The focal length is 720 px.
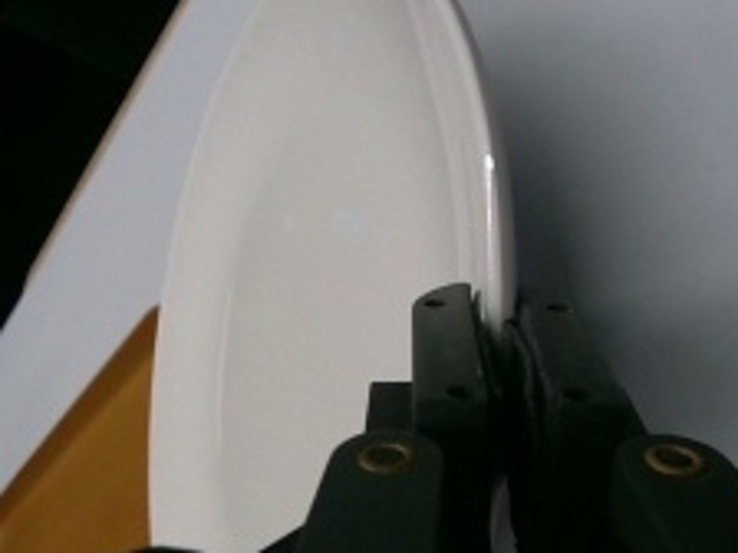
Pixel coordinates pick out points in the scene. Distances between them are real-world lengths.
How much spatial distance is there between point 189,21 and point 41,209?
3.569ft

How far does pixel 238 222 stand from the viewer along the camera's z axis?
24.7 centimetres

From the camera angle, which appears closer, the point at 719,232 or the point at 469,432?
the point at 469,432

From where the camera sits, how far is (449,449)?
7.6cm

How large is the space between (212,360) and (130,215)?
232mm

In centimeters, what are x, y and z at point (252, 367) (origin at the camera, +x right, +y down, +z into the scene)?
(-3.7, 2.9, 23.1)

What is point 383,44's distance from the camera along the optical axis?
0.598 feet

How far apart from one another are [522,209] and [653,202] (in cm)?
3.6

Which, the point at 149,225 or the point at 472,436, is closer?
the point at 472,436

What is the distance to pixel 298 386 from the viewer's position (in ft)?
0.68

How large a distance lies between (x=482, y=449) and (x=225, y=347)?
0.18 metres

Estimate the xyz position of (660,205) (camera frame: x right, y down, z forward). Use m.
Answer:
(0.055, -0.013, 0.131)

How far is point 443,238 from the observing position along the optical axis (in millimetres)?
161

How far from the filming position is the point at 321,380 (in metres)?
0.20

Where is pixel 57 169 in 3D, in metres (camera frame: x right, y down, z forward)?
(-0.595, -0.204, 1.441)

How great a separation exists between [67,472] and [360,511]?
406mm

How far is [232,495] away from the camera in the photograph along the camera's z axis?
226 mm

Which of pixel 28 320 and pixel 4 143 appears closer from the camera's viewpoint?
pixel 28 320

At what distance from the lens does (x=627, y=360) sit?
128mm

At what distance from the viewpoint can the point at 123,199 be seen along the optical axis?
47.7 cm

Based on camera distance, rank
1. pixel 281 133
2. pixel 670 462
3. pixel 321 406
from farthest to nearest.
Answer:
pixel 281 133 → pixel 321 406 → pixel 670 462

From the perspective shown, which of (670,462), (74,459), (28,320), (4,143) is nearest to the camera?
(670,462)
